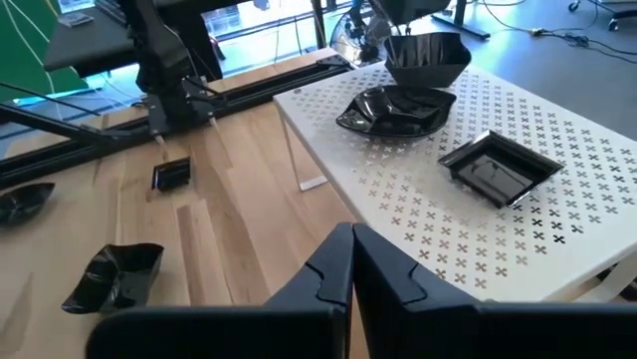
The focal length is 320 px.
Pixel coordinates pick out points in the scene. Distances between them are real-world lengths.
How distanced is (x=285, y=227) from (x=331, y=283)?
1.237 feet

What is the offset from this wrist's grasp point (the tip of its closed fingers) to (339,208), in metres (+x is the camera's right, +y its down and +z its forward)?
(0.011, 0.023, 0.341)

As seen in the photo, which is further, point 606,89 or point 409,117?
point 606,89

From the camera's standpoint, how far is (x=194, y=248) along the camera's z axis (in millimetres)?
426

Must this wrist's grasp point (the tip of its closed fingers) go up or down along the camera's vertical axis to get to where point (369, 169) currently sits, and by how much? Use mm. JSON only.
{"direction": "up", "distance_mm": 27}

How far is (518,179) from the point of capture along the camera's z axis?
235 mm

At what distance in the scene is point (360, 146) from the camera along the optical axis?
0.297 metres

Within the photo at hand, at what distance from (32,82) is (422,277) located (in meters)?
3.731

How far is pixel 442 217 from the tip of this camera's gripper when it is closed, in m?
0.139

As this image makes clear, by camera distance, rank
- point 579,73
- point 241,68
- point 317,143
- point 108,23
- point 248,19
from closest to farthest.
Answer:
point 317,143 < point 108,23 < point 579,73 < point 241,68 < point 248,19

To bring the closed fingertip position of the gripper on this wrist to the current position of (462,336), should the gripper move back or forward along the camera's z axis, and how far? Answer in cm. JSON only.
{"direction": "back", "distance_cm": 7.0}

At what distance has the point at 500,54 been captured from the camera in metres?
2.575

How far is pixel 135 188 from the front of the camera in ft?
1.737

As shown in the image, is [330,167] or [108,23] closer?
[330,167]

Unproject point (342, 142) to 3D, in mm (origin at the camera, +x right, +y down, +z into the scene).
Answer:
(17, -35, 306)

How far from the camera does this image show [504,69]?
2.394m

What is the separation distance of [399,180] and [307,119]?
0.432 ft

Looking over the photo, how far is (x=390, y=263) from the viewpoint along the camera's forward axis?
0.075m

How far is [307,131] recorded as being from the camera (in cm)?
32.5

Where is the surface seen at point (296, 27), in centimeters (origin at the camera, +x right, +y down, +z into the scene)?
(-29.5, -156.7, 331.7)

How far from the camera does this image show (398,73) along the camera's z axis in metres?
0.325

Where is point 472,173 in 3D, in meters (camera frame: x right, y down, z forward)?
(0.112, -0.005, 0.245)

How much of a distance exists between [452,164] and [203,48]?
971 millimetres

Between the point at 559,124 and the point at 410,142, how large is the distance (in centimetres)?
13.4

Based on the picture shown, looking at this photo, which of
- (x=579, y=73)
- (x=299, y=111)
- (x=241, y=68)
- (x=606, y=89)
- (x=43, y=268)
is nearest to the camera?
(x=299, y=111)

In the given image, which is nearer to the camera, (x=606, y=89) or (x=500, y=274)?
(x=500, y=274)

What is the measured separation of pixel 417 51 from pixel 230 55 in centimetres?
316.7
